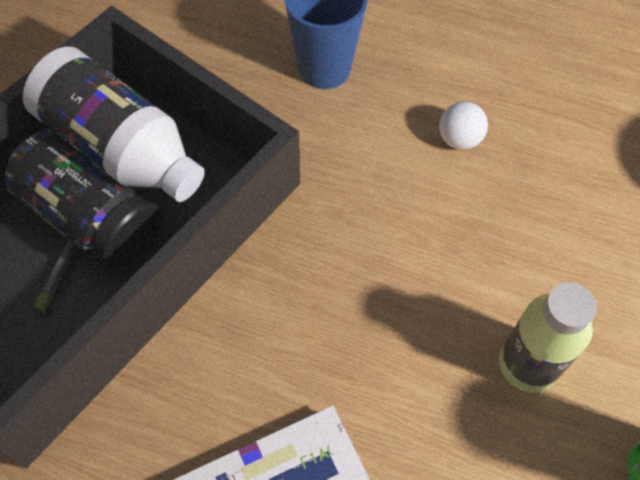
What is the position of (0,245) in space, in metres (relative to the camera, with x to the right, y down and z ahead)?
(-0.253, 0.004, 0.636)

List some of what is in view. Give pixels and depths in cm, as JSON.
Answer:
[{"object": "bottle", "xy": [110, 123], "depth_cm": 56.5}, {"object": "cup", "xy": [325, 43], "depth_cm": 65.0}]

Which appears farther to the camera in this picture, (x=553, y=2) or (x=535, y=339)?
(x=553, y=2)

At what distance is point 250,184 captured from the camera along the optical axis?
1.923 ft

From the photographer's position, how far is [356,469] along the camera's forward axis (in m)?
0.542

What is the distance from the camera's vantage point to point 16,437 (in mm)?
518

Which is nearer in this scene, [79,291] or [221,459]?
[221,459]

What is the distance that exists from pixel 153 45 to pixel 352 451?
1.148ft

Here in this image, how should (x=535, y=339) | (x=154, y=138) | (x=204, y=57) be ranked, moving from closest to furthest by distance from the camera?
(x=535, y=339) → (x=154, y=138) → (x=204, y=57)

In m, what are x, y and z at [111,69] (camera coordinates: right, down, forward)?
(-0.179, -0.147, 0.689)

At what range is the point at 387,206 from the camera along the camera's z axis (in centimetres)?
65.9

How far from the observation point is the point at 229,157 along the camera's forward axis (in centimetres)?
67.6

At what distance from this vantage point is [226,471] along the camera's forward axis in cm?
54.0

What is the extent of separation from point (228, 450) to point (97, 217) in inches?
7.53

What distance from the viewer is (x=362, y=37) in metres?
0.743

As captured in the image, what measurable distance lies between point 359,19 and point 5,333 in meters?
0.366

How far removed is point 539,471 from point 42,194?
41.0 cm

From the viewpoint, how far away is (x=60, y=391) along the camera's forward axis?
531 millimetres
